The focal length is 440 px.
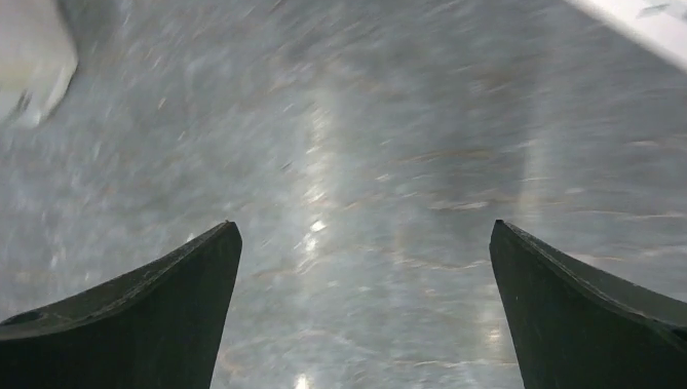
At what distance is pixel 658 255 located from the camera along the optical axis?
23.8cm

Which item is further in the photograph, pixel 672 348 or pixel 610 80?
pixel 610 80

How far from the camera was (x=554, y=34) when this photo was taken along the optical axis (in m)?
0.228

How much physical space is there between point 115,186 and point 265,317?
0.146 metres

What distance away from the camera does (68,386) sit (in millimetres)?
69

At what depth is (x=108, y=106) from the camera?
1.046ft

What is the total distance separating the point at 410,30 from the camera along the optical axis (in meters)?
0.249

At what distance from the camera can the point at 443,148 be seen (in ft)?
0.849

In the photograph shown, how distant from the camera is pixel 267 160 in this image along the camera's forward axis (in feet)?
0.961

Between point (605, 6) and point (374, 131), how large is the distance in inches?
5.55

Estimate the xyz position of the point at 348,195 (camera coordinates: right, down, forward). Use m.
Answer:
(0.004, 0.000, 0.282)

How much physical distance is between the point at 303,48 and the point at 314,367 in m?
0.217

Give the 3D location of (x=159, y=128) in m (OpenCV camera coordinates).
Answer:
(-0.126, -0.046, 0.311)

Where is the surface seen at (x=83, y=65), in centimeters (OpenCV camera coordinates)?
(-18.2, -9.1, 31.7)

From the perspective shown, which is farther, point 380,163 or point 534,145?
point 380,163

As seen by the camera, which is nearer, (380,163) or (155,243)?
(380,163)

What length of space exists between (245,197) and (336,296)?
0.295 feet

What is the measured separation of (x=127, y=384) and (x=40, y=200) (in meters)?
0.335

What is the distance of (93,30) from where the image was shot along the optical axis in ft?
1.013

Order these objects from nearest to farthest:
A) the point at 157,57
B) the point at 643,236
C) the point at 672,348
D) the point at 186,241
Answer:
the point at 672,348, the point at 643,236, the point at 157,57, the point at 186,241

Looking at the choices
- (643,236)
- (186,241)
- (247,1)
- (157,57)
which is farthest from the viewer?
(186,241)

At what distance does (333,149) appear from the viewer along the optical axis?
0.913ft

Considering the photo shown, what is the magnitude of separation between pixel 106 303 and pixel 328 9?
220 millimetres
